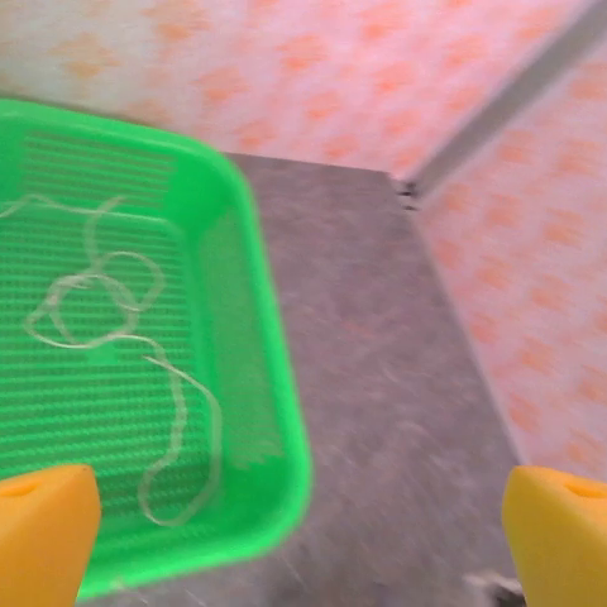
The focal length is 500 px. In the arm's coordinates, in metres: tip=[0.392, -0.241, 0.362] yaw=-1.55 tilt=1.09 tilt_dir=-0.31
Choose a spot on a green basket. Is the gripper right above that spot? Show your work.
Green basket: at (14, 405)
Going straight down, the gripper lands at: (48, 571)
Gap right in the image ≈ -0.052 m
Gap up in the image ≈ 0.115 m
Image right, in the arm's axes = (cos(yaw), sin(yaw)) = (cos(-1.55), sin(-1.55)) = (0.021, -1.000)
Image up, in the arm's axes = (-sin(yaw), cos(yaw)) = (1.000, 0.021)
Move = gap right × image right + gap up × image up = -0.052 × (0.021, -1.000) + 0.115 × (1.000, 0.021) = (0.114, 0.054) m
Target = tip + move = (0.392, -0.241) + (0.114, 0.054) = (0.506, -0.187) m
Distance to move = √(0.114² + 0.054²) = 0.126 m
Lined up (within 0.02 m)? 0.126 ≥ 0.02, so no
